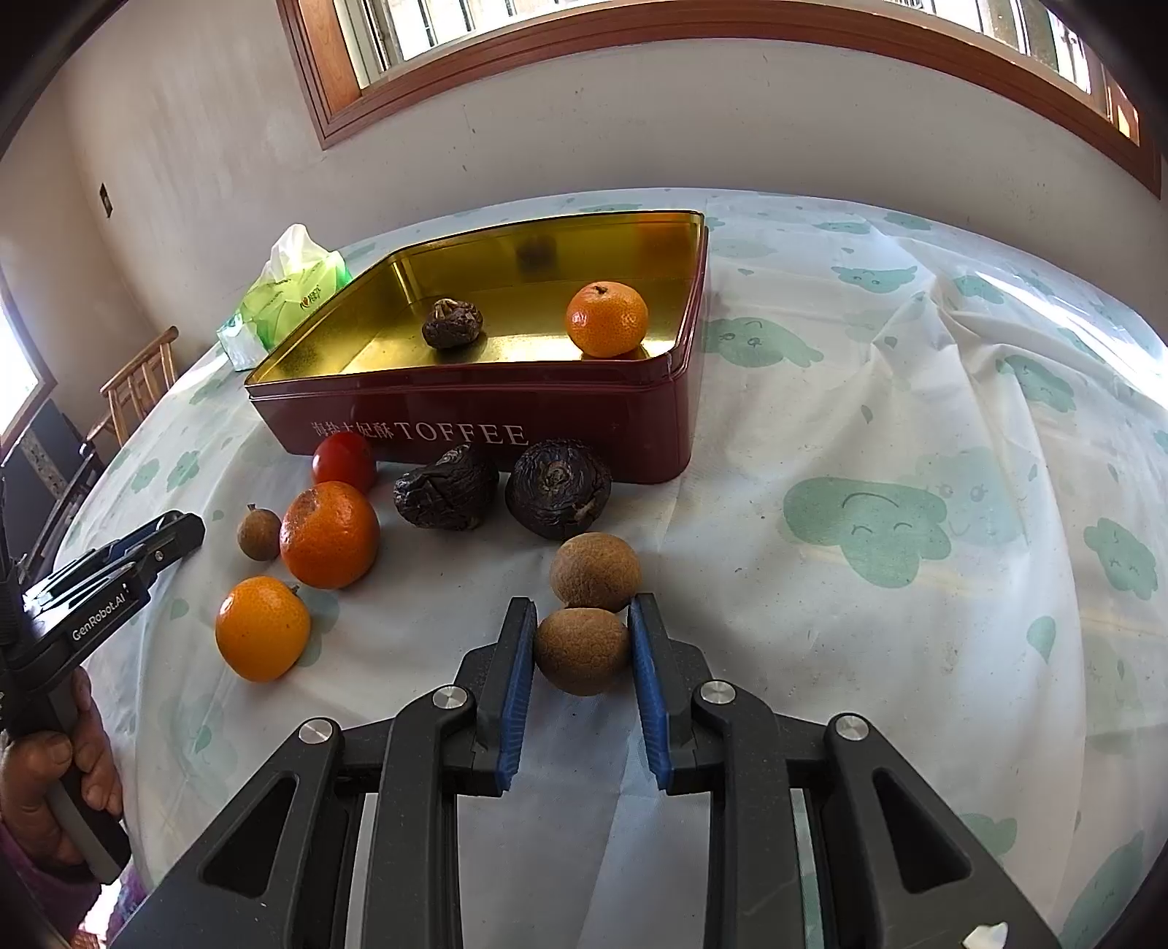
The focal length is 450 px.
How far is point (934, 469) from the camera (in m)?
0.14
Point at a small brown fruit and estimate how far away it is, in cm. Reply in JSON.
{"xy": [258, 533], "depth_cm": 16.1}
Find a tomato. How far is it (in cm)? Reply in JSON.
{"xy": [344, 462], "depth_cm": 17.1}
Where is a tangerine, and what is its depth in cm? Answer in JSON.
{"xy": [606, 319], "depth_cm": 19.6}
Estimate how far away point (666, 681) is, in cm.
8.0
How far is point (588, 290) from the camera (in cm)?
20.2
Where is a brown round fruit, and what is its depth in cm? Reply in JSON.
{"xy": [582, 650], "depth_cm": 10.5}
